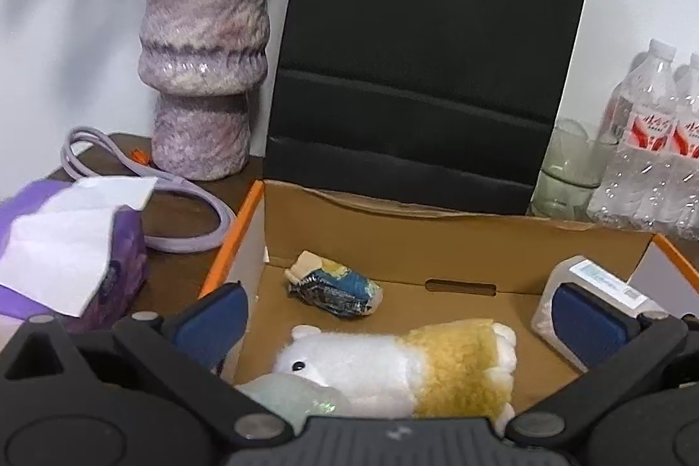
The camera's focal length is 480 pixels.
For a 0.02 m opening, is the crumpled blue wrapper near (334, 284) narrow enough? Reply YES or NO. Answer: NO.
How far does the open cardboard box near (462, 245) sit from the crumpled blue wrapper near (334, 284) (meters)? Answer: 0.101 m.
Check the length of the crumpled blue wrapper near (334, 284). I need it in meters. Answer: 0.065 m.
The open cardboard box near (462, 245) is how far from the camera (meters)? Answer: 0.352 m.
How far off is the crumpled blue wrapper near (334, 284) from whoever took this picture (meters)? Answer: 0.310 m.
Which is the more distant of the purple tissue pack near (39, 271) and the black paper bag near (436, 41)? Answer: The black paper bag.
